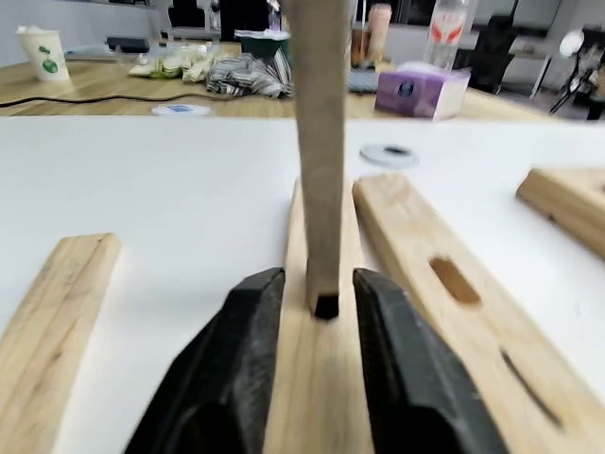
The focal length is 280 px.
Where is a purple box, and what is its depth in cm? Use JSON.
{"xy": [431, 94], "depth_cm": 44.3}
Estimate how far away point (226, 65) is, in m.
0.558
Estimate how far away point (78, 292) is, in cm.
11.9
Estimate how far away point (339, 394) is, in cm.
9.0
